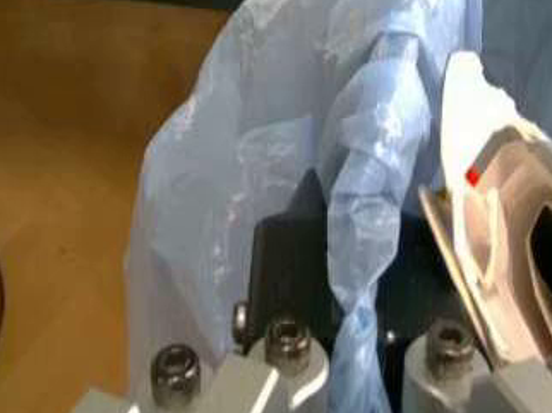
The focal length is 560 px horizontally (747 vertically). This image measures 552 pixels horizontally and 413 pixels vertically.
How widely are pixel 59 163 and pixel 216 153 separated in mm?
992

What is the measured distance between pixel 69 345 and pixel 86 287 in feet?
0.28

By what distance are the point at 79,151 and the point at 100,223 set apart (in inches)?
5.00

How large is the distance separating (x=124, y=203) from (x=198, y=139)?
0.96 meters

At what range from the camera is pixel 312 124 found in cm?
11.7

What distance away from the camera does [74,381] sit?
0.88m

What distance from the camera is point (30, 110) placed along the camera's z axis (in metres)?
1.07

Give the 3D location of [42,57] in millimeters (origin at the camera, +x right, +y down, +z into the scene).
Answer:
(-476, -227, 1136)

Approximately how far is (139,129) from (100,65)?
0.15 metres

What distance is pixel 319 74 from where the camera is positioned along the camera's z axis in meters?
0.11

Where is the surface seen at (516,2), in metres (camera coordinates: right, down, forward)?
(0.072, -0.046, 0.163)

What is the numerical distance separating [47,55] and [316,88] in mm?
1153

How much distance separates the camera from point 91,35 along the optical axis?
1.22 m

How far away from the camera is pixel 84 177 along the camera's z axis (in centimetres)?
105.0

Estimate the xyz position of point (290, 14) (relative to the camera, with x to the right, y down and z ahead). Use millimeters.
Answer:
(3, -33, 126)

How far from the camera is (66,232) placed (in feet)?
3.25

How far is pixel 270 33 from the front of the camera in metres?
0.13

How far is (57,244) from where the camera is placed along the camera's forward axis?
38.29 inches
